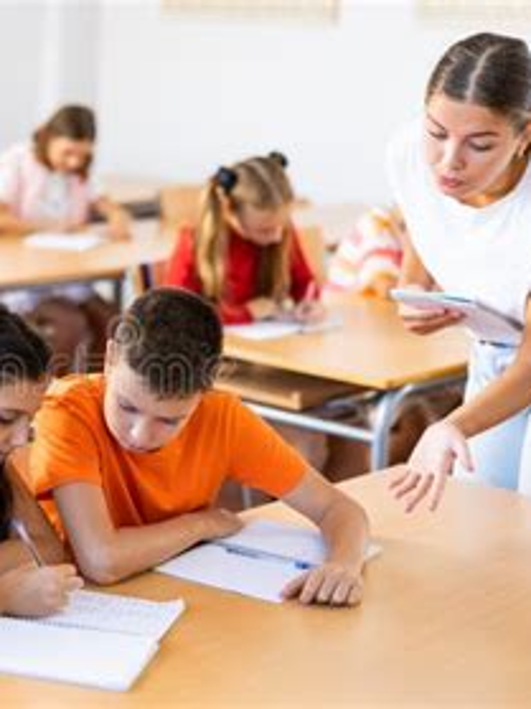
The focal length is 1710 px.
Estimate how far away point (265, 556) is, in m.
2.533
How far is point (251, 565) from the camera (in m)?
2.506
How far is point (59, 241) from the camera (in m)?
5.641
